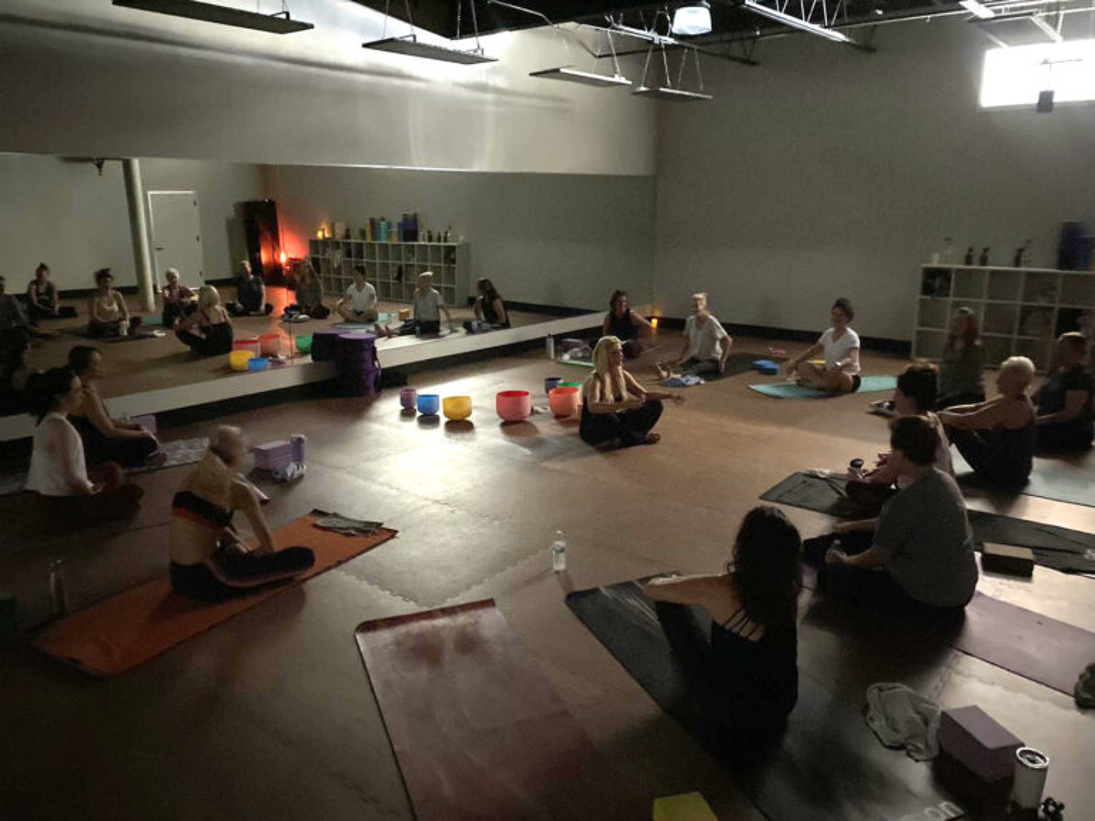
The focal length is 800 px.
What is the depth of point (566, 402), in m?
7.418
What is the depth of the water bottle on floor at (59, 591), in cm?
393.2
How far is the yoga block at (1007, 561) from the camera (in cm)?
432.0
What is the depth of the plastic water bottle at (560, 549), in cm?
437.9
